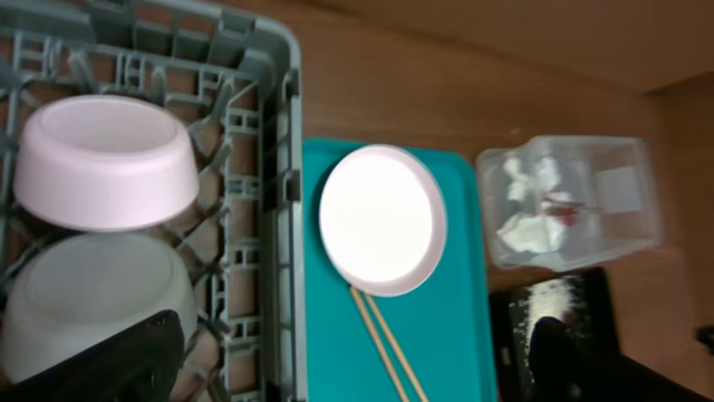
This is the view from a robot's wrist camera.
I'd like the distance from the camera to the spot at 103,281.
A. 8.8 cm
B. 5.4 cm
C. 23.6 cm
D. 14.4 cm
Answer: C
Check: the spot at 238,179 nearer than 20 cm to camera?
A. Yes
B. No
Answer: B
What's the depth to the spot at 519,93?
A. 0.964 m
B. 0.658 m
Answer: B
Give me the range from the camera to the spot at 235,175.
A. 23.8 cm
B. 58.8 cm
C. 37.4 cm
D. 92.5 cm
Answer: C
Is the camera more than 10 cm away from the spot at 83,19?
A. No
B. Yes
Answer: B
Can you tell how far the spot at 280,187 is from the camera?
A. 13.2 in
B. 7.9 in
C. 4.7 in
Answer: A
